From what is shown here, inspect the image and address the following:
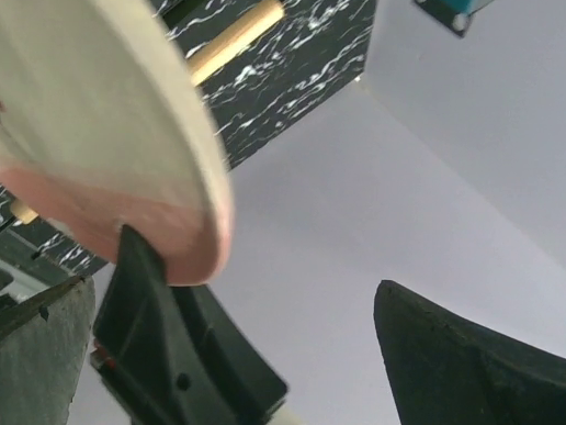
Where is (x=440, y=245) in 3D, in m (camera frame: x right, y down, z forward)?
(0.292, 0.063, 0.913)

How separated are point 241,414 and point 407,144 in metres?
0.84

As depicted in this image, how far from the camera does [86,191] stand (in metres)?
0.21

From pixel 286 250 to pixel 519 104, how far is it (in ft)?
1.47

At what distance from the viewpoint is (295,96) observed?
2.957 feet

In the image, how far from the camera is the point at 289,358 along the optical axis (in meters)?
0.83

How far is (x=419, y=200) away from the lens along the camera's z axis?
94.9 centimetres

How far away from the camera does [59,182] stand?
216mm

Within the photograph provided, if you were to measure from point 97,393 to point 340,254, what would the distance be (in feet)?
1.68

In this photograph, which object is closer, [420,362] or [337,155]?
[420,362]

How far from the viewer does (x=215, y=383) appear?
0.25 m

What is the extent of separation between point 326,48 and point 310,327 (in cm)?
49.4

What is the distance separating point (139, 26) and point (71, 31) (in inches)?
1.04

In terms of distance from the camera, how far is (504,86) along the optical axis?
2.497 ft

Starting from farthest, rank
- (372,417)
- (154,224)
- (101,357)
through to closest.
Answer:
(372,417) > (101,357) > (154,224)

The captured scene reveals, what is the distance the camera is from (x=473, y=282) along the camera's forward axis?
884 millimetres

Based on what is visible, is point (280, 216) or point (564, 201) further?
point (280, 216)

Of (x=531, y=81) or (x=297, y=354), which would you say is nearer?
(x=531, y=81)

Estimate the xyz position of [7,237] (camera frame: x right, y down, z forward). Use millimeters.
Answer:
(-389, 35, 632)

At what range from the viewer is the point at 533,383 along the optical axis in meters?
0.07

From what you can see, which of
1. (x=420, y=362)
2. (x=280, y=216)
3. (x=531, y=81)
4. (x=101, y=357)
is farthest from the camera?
(x=280, y=216)

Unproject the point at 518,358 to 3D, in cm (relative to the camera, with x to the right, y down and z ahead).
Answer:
(4.2, 2.6, 8.8)

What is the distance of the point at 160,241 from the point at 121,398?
0.11m
